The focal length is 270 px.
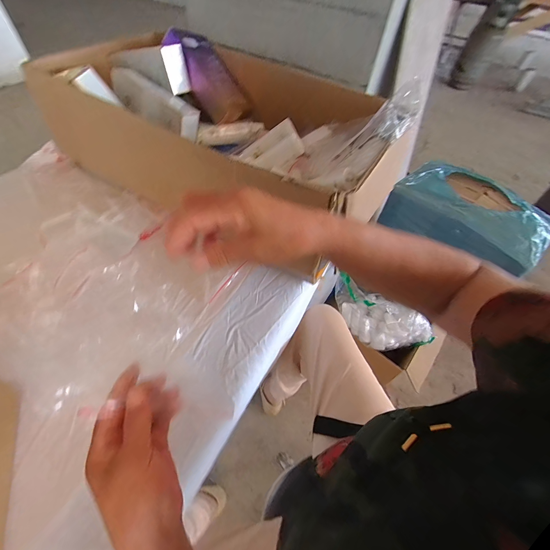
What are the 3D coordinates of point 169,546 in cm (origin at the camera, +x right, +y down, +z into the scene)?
(-8.2, 21.2, 20.8)

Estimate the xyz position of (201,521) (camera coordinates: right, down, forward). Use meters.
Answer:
(-0.177, 0.596, 0.646)

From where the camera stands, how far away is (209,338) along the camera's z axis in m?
0.45

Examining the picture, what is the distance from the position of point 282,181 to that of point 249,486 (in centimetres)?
91.9

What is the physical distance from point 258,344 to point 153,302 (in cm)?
19.8

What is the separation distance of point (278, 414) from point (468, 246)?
30.96 inches

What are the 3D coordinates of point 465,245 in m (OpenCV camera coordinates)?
(0.539, -0.083, 0.753)

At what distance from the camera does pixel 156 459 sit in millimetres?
227

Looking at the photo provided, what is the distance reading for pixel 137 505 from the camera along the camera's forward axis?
0.672 feet

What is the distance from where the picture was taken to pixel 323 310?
2.145ft

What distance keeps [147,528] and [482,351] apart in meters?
0.32

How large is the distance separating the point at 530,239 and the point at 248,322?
79.1 centimetres

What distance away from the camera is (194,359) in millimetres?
423

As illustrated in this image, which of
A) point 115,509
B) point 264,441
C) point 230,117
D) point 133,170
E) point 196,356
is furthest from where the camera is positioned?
point 264,441

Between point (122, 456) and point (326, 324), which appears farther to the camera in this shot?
point (326, 324)

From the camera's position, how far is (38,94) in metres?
0.52

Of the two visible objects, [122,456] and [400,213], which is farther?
[400,213]

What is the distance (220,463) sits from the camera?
0.85 m

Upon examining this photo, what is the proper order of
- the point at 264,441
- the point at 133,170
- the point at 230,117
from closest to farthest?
the point at 133,170
the point at 230,117
the point at 264,441

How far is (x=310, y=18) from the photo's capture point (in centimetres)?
70.5

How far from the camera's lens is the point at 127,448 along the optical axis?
22.0cm

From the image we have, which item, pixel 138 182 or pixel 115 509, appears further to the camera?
pixel 138 182

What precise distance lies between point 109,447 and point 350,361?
1.538 feet
